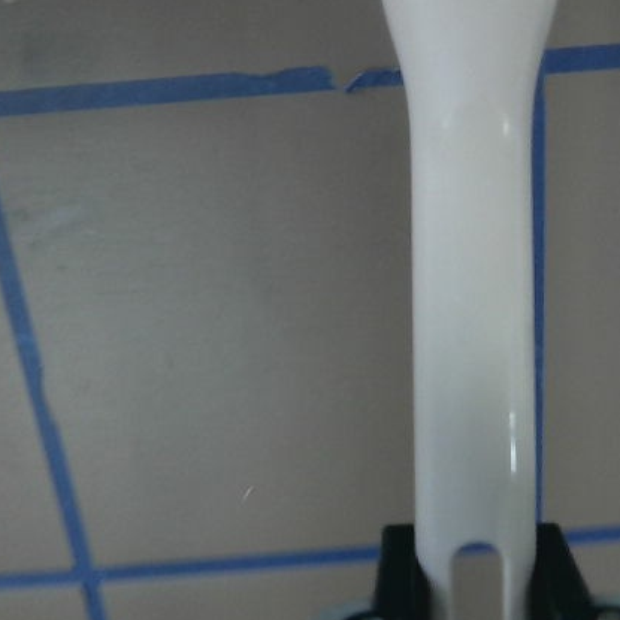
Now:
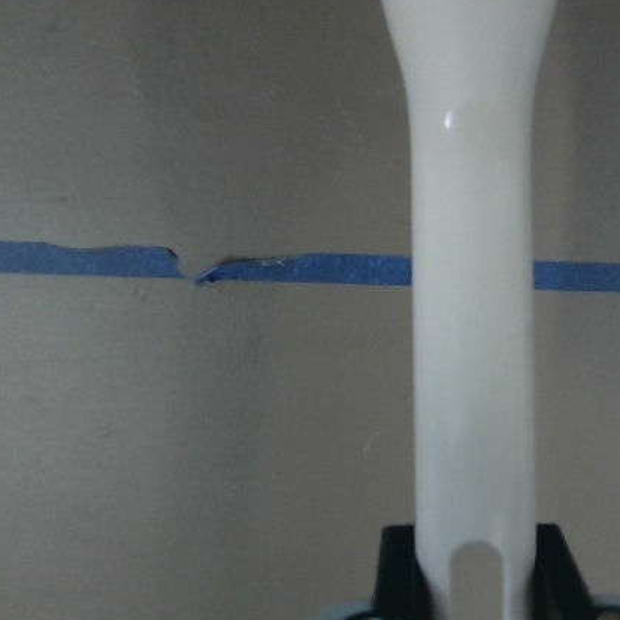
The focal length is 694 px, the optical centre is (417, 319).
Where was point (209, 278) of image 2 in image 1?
[355, 86]
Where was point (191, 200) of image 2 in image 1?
[339, 25]
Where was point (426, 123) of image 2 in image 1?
moved
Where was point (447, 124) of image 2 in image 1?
moved
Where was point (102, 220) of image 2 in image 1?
[275, 48]
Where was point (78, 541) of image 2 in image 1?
[269, 318]
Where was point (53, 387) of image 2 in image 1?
[246, 189]
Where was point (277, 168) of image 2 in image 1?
out of view
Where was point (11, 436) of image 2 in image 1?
[217, 233]
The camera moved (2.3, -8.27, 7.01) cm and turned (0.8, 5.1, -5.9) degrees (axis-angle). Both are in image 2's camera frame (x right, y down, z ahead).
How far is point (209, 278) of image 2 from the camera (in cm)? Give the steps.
Same point in image 1: (355, 86)
Lens distortion: small
Corrected for the turn = (355, 86) rotated by (-0.8, -5.1, 5.9) degrees = (317, 86)
Shift in y = 86 - 278 = -192 px
Pixels from centre = 86 - 319 = -233 px
Depth = (focal length × move down - pixels from centre × move ahead) / shift = (694 × (-8.27) - (-233) × 7.01) / (-192) = (-5739.38 - (-1633.33)) / (-192) = -4106.05 / (-192) = 21.4 cm
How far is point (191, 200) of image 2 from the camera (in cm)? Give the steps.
Same point in image 1: (339, 25)
Lens distortion: small
Corrected for the turn = (339, 25) rotated by (-0.8, -5.1, 5.9) degrees = (307, 23)
Shift in y = 23 - 200 = -177 px
Pixels from centre = 23 - 319 = -296 px
Depth = (focal length × move down - pixels from centre × move ahead) / shift = (694 × (-8.27) - (-296) × 7.01) / (-177) = (-5739.38 - (-2074.96)) / (-177) = -3664.42 / (-177) = 20.7 cm
